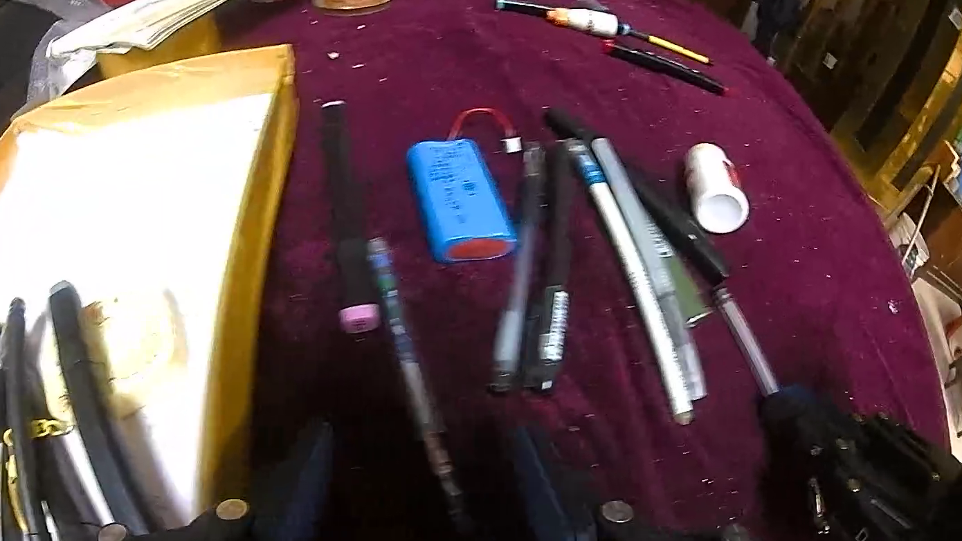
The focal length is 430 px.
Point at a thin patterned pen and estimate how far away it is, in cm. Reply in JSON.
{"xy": [410, 366], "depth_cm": 15.6}
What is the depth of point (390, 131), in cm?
22.7
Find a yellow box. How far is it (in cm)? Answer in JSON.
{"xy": [207, 74], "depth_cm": 20.6}
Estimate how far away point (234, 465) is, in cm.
11.3
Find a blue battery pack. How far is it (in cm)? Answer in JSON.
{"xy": [460, 198], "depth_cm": 18.1}
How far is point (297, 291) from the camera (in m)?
0.17
